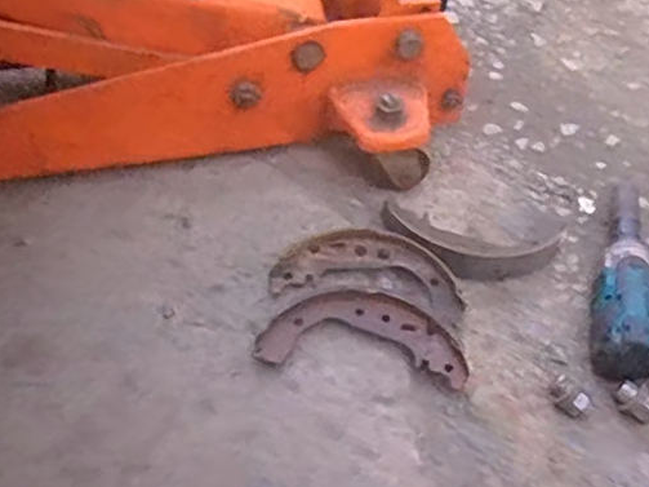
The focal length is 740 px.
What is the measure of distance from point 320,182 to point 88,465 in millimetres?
340

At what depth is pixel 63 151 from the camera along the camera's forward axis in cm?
71.7

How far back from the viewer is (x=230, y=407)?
1.980ft

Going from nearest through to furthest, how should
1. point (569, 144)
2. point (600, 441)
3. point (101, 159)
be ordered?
1. point (600, 441)
2. point (101, 159)
3. point (569, 144)

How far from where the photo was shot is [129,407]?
0.606m

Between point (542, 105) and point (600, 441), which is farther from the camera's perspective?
point (542, 105)

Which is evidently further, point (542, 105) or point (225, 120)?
point (542, 105)

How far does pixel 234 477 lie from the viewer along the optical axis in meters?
0.567

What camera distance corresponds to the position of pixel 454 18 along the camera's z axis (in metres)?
0.933

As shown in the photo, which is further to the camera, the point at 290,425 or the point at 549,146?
the point at 549,146

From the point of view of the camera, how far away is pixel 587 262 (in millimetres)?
703

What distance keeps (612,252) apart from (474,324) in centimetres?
14.0

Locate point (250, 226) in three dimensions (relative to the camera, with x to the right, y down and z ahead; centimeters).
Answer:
(-7.0, -1.6, 72.2)

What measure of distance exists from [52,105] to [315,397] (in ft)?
1.143

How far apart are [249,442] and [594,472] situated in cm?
27.5

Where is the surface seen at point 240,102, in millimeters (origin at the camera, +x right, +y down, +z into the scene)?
(-76, -129, 694)

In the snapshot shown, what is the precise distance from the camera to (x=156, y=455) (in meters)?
0.582

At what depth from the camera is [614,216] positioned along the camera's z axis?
0.710 m

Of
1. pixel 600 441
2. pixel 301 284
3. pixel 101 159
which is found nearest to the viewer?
pixel 600 441

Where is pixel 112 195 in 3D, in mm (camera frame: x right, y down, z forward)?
(-204, -46, 734)

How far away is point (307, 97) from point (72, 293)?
0.279 metres

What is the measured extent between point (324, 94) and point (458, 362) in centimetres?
28.2

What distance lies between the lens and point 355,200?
74.0 centimetres
